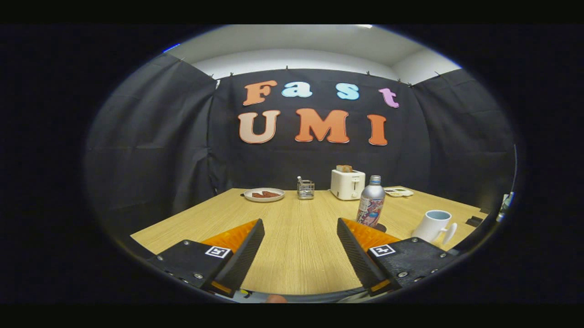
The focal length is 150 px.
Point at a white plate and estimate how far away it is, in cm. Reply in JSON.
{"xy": [258, 190], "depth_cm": 77.5}
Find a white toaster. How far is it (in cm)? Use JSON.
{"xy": [347, 181], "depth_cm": 59.4}
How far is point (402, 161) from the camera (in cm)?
78.4
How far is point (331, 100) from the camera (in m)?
0.80
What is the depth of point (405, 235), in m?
0.26
